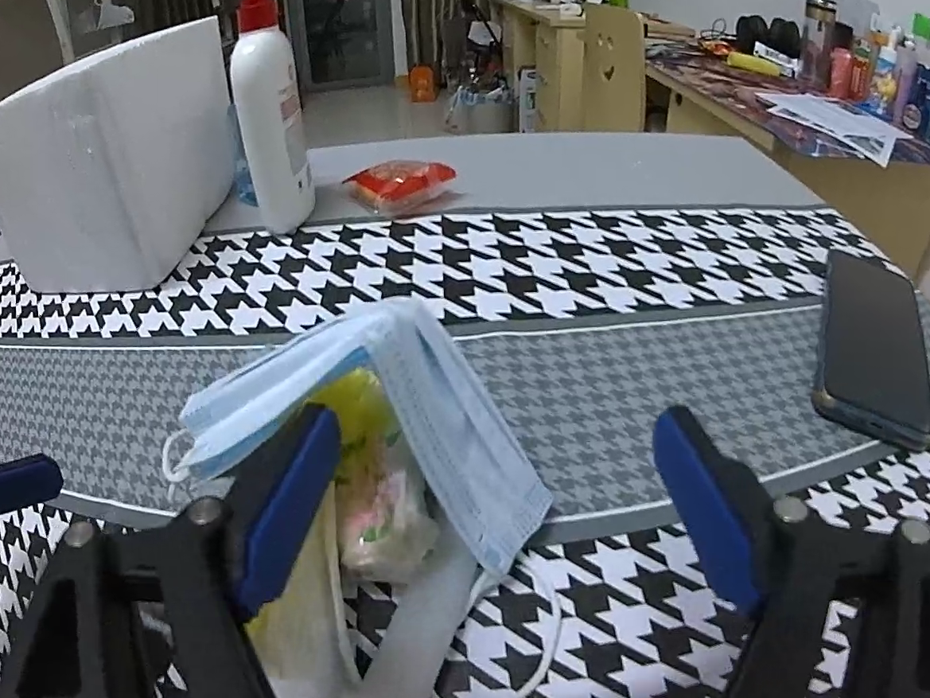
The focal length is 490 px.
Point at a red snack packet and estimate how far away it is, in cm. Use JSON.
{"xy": [391, 189], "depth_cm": 33.9}
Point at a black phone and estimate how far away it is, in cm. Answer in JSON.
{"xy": [873, 386], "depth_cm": 18.9}
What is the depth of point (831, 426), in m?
0.188
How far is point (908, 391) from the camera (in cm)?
18.2
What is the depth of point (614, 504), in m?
0.168
